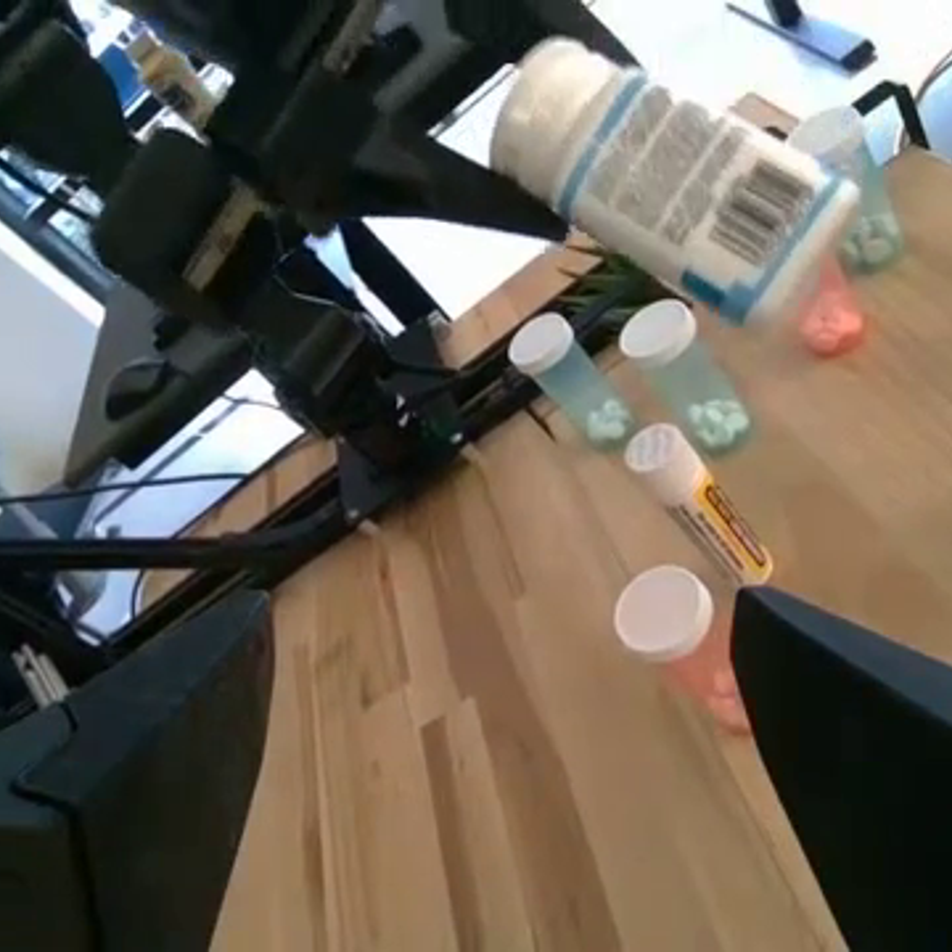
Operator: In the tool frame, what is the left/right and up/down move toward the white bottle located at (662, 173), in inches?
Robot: Right: 1.9 in / up: 2.0 in
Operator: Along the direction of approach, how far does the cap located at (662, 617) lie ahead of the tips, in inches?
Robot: 4.1 in
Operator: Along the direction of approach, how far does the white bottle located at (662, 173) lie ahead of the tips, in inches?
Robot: 5.6 in
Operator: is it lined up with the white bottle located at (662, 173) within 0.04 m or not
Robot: No
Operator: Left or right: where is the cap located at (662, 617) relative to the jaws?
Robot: Right
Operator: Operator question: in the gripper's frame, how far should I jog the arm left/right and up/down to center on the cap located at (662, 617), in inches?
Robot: Right: 2.0 in / down: 2.3 in
